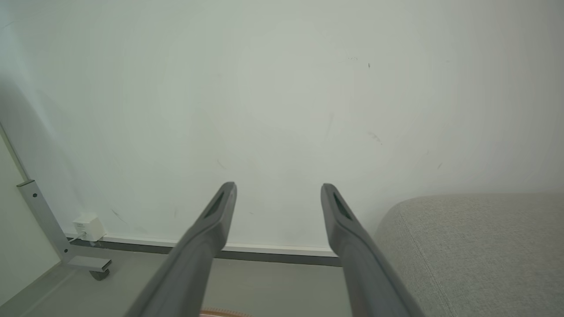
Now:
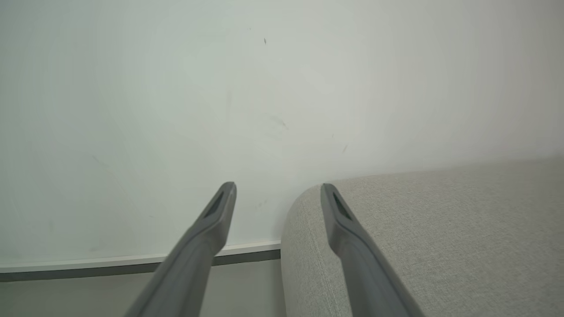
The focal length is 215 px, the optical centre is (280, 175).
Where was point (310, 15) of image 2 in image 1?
[416, 40]
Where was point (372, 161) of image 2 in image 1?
[471, 178]
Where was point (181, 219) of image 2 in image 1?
[275, 217]
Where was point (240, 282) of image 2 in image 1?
[321, 283]
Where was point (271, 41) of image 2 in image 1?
[375, 66]
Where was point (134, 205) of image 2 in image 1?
[241, 201]
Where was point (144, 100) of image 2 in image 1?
[262, 117]
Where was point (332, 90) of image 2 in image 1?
[431, 107]
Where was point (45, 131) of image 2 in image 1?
[187, 139]
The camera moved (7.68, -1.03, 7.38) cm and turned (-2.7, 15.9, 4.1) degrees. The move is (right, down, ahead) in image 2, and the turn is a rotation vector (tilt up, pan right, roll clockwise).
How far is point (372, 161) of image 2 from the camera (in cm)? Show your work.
Same point in image 1: (471, 178)
Lens distortion: too large to triangulate
Depth: about 56.3 cm
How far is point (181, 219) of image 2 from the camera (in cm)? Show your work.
Same point in image 1: (275, 217)
Lens distortion: small
Without the rotation = (275, 217) rotated by (2.7, -15.9, -4.1) degrees = (217, 211)
Parallax in x = 217 - 181 = 36 px
Pixels from centre = 217 - 280 = -63 px
Depth = (focal length * move right - pixels from centre * move ahead) / parallax = (215 * 7.68 - (-63) * 7.38) / 36 = (1651.2 - (-464.94)) / 36 = 2116.14 / 36 = 58.8 cm
